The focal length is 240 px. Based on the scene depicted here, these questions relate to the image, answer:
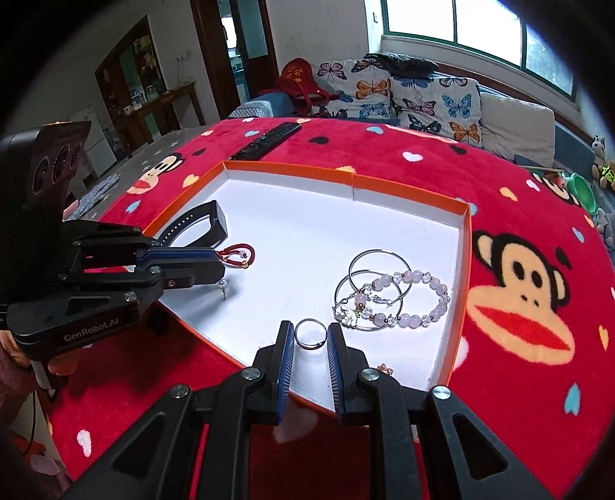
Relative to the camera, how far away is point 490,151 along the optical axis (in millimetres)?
980

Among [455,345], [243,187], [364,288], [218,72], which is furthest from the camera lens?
[218,72]

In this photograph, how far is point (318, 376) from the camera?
5.27 inches

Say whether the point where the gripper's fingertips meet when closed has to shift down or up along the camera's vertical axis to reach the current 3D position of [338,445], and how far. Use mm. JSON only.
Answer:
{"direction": "down", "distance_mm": 67}

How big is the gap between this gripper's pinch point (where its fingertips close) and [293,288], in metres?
0.05

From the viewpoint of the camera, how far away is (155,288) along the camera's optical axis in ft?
0.37

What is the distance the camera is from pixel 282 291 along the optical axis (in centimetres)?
17.6

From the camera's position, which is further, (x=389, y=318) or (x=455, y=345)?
(x=389, y=318)

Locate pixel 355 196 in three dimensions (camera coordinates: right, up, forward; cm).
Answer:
(4.7, 7.0, 22.6)

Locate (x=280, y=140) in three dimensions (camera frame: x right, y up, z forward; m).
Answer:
(-0.046, 0.201, 0.341)

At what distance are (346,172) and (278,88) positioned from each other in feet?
5.06

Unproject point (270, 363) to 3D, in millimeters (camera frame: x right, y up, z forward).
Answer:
(-15, -39, 88)

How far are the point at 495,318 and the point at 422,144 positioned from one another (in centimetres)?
29.3

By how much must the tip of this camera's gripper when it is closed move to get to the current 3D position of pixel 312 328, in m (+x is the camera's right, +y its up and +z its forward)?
(0.002, -0.005, 0.025)

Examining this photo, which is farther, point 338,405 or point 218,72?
point 218,72

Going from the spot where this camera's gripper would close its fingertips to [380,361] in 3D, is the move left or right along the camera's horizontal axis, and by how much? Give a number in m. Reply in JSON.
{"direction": "right", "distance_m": 0.043}

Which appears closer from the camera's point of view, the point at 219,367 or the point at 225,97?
the point at 219,367

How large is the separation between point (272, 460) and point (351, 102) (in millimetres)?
1658

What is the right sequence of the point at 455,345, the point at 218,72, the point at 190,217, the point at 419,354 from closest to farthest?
the point at 455,345 < the point at 419,354 < the point at 190,217 < the point at 218,72

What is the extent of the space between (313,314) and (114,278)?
0.422 ft

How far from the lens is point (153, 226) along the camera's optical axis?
222 millimetres

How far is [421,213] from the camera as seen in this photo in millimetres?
200

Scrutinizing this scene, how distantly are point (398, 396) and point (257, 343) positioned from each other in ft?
0.36

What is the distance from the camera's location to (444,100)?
0.97 metres

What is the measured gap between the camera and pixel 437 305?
0.15 meters

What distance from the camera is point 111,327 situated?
0.272 ft

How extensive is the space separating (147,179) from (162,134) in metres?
3.17
